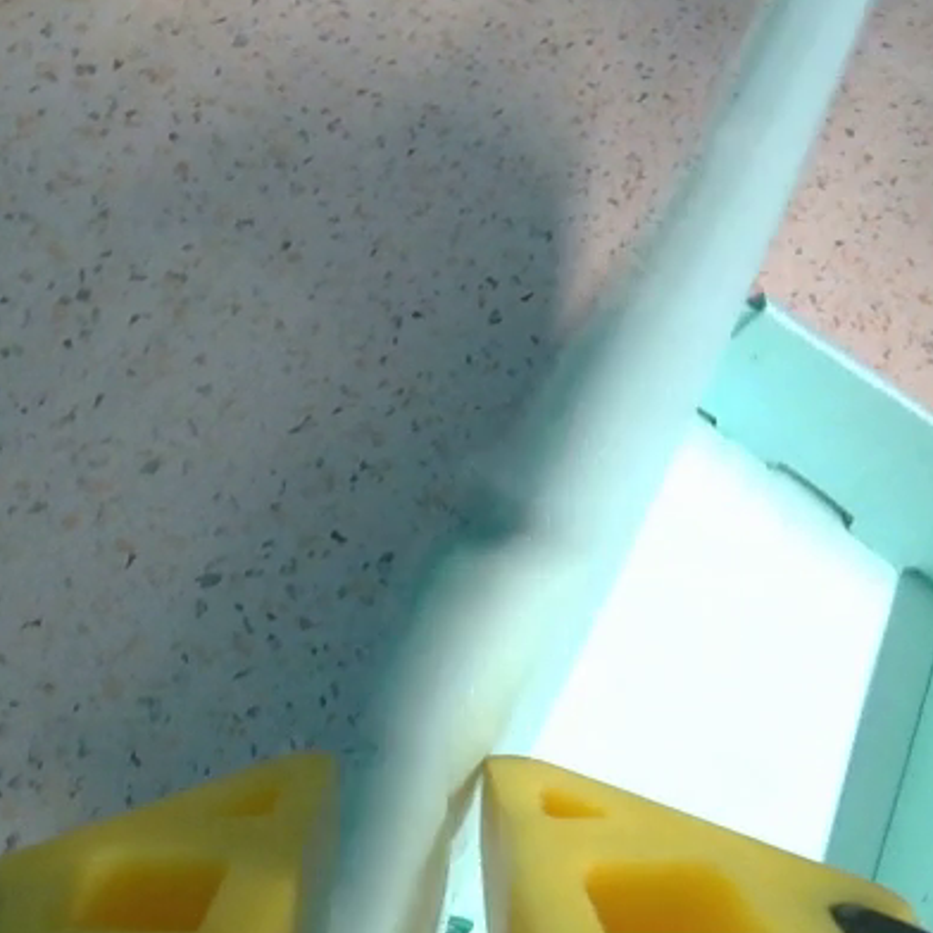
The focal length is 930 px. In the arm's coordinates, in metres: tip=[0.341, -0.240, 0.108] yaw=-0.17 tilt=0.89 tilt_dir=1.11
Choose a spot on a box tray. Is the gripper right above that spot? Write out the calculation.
Box tray: pixel (755, 631)
Where the gripper would land: (245, 807)
Offset right in the image: about 0.121 m
Offset up in the image: about 0.041 m
Image right, in the arm's axes = (cos(yaw), sin(yaw)) = (cos(-0.17), sin(-0.17)) = (0.986, -0.169)
Image up, in the arm's axes = (-sin(yaw), cos(yaw)) = (0.169, 0.986)
Move = offset right * image right + offset up * image up = 0.121 * (0.986, -0.169) + 0.041 * (0.169, 0.986) = (0.126, 0.020) m
Target = tip + move = (0.341, -0.240) + (0.126, 0.020) = (0.467, -0.220) m
Distance to move = sqrt(0.126^2 + 0.020^2) = 0.128 m
Lined up (within 0.02 m)? 0.128 >= 0.02, so no
